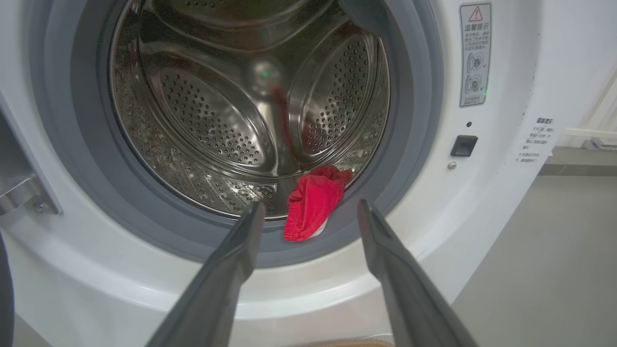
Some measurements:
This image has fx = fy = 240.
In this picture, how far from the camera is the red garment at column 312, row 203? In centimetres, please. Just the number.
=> 31.2
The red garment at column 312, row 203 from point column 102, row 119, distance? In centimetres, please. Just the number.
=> 23.8
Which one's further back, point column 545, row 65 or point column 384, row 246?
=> point column 545, row 65
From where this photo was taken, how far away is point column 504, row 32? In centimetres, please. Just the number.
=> 19.4
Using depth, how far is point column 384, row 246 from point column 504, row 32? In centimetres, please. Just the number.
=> 22.9
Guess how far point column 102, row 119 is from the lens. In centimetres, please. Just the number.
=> 22.4
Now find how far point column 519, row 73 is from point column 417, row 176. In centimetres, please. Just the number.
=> 12.5
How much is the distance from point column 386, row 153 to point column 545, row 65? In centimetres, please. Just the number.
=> 15.2
